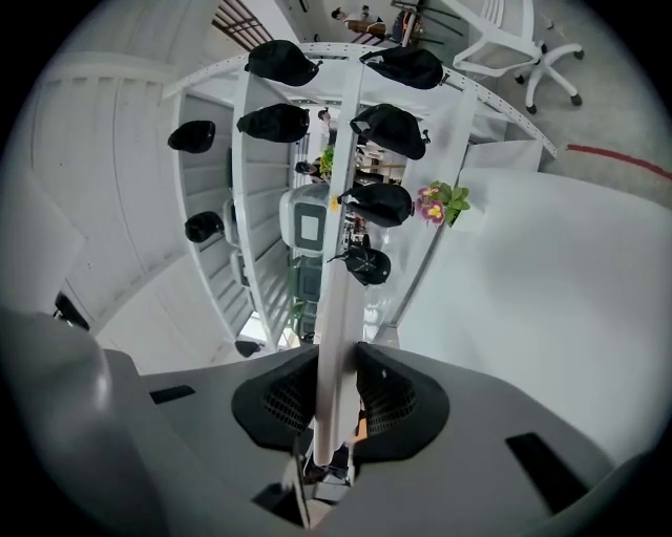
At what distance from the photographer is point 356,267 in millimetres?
653

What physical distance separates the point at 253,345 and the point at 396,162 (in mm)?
2575

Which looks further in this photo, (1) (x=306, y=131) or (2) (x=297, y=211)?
(2) (x=297, y=211)

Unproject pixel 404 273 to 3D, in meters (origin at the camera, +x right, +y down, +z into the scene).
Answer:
(0.305, 0.026, 0.732)

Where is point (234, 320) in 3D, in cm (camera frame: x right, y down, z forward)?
(-98.6, 48.8, 127.2)

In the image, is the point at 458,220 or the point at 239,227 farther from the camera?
the point at 239,227

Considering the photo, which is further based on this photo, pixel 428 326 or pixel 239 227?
pixel 239 227

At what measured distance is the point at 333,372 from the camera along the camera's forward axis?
8.3 cm

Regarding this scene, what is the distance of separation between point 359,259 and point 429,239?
0.287 meters

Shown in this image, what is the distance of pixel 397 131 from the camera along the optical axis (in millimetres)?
356

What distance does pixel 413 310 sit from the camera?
1.806ft

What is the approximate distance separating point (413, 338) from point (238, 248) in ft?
3.460

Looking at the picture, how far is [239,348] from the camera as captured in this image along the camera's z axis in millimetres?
1198

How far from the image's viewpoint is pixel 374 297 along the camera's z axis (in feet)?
3.973

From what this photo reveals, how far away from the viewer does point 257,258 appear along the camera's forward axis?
2.787 ft

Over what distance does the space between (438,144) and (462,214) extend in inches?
20.27

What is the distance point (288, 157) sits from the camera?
948 millimetres
